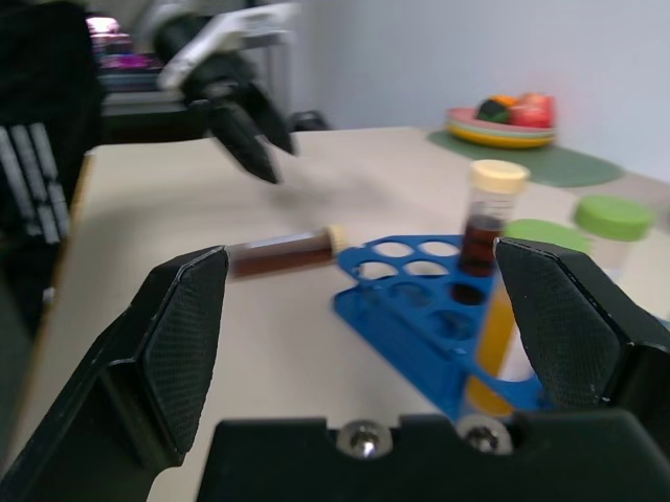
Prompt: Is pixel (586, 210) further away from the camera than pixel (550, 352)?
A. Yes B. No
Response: A

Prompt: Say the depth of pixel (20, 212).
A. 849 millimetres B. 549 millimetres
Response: A

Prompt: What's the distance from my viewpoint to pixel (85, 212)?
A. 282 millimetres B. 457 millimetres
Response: B

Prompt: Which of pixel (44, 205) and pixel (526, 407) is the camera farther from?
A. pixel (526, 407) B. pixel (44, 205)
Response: B

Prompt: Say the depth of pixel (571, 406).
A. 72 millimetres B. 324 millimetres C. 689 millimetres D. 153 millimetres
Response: A

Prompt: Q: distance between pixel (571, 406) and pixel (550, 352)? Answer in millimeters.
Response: 10 millimetres

